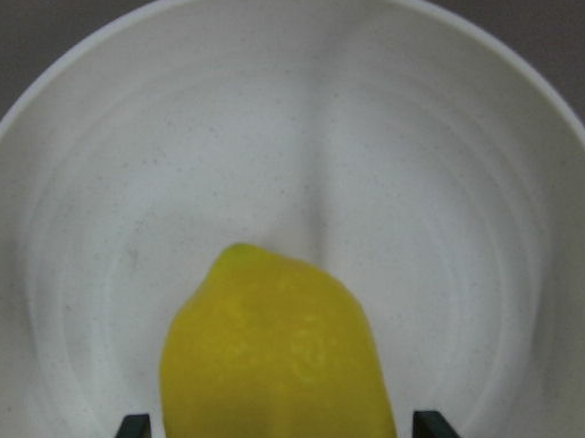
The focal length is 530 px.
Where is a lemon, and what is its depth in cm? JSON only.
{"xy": [277, 415], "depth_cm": 11.7}
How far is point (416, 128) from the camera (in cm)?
15.8
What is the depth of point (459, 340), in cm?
17.2
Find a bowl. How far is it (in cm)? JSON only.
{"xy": [331, 123], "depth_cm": 16.1}
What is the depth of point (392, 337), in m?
0.17
